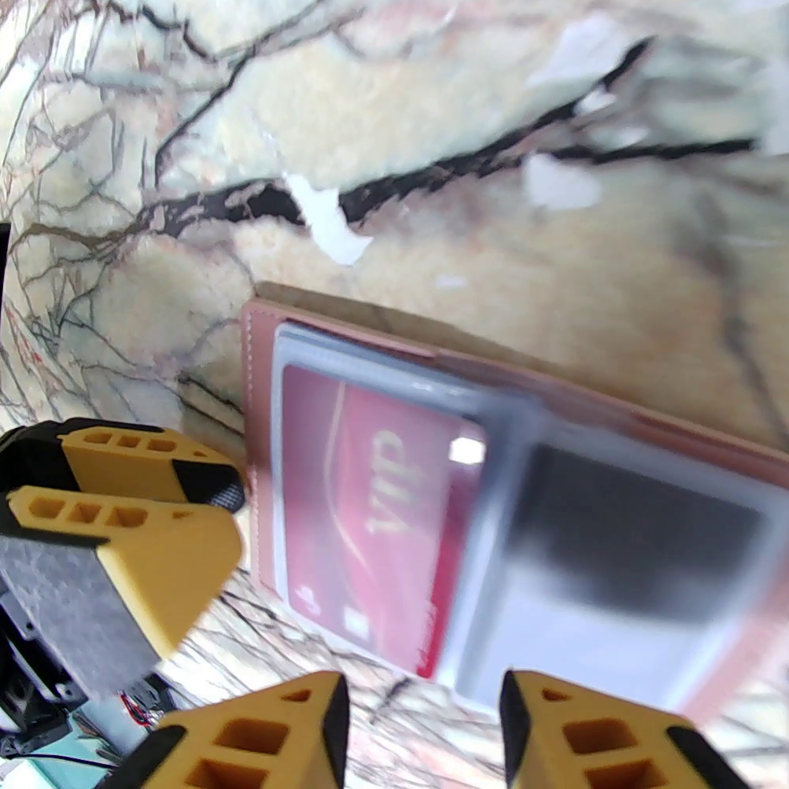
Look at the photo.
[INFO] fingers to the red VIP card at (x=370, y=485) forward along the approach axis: 4.2 cm
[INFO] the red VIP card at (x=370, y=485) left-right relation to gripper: left
